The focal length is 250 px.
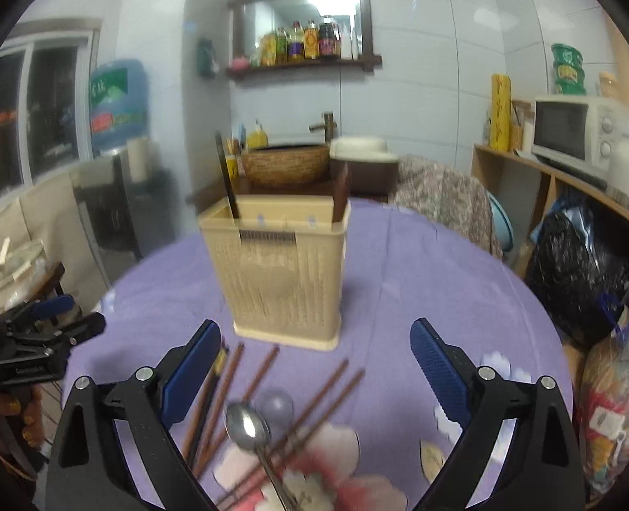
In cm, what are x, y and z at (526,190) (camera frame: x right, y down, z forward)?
(93.8, -28.2, 78.6)

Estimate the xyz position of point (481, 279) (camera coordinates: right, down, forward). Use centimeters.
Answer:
(28.6, 4.2, 36.1)

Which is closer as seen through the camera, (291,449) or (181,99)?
(291,449)

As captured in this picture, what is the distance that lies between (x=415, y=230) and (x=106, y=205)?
1.104 meters

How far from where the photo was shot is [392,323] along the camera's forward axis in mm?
303

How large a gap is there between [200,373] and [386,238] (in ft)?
1.509

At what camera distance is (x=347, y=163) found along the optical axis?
28.33 inches

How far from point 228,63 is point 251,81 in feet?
0.615

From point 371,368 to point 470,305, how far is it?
186mm

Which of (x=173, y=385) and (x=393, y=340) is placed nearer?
(x=173, y=385)

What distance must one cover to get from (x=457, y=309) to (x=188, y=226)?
1.092 metres

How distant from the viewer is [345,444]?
17.5cm

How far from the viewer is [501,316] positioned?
0.283 meters

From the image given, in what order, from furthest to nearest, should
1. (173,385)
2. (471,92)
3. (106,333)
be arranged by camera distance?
(471,92), (106,333), (173,385)

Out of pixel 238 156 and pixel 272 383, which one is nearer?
pixel 272 383

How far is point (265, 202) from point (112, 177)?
2.726 feet

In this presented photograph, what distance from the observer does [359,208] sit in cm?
61.6

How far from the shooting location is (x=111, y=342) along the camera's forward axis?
0.847 feet

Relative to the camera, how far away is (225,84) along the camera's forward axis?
102.1cm

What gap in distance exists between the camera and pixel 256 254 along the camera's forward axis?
0.731ft

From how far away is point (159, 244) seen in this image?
977mm

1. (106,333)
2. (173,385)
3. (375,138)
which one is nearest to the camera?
(173,385)

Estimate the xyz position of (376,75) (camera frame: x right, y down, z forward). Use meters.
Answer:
(0.290, -0.839, 0.930)
